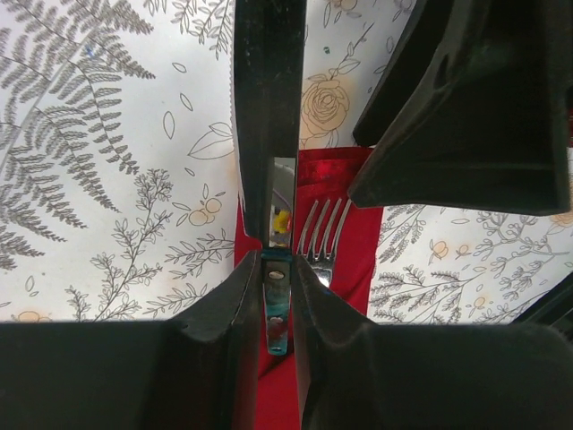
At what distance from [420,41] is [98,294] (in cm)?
19.8

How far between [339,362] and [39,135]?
0.552ft

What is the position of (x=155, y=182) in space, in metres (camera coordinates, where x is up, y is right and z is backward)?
(0.018, -0.062, -0.175)

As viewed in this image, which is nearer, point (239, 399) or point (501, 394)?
point (501, 394)

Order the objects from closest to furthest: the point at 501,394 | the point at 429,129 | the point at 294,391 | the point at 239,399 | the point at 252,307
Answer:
the point at 501,394 < the point at 239,399 < the point at 252,307 < the point at 429,129 < the point at 294,391

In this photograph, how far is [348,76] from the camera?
178mm

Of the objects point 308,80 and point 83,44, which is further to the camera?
point 308,80

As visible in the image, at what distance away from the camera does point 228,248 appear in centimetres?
19.8

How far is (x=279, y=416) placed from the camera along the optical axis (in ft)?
0.779

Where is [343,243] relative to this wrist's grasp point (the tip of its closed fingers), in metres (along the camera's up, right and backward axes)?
(0.004, 0.038, -0.055)

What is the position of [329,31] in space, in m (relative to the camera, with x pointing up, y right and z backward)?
(0.089, 0.024, -0.167)

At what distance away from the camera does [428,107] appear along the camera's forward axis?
10.7 cm

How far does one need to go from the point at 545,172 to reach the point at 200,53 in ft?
0.468

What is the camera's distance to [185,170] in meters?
0.176

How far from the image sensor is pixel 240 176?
11.9cm

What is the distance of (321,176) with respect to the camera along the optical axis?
0.184m

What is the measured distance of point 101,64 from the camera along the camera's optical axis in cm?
15.0

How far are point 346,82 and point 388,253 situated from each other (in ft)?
0.358

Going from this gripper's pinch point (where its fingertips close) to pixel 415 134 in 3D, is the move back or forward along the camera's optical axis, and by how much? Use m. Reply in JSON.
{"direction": "back", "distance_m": 0.028}

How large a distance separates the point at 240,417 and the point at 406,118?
10.2 centimetres

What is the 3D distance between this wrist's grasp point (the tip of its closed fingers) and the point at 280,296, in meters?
0.016

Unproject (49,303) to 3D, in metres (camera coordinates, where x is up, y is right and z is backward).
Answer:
(-0.045, -0.122, -0.185)

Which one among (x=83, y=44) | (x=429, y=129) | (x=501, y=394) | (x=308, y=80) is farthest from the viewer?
(x=308, y=80)

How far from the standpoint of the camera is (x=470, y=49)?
8.7cm

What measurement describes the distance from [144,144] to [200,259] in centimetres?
6.8

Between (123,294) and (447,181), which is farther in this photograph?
(123,294)

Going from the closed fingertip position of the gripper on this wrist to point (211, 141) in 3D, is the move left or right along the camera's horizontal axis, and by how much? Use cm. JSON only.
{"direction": "left", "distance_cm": 3.2}
